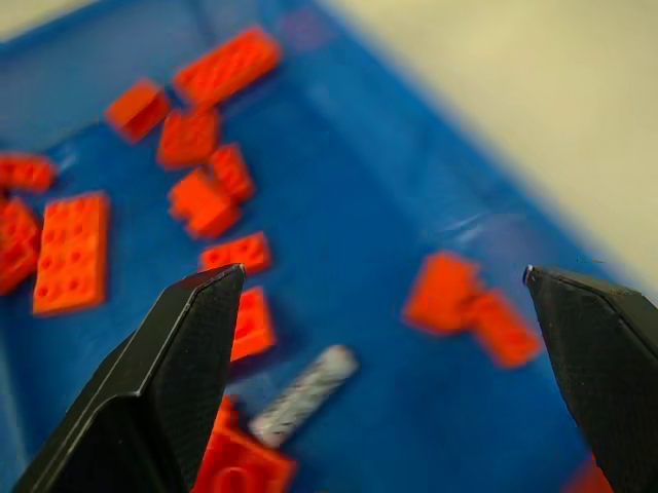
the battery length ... 4.8 cm
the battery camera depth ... 15.7 cm
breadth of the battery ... 1.4 cm
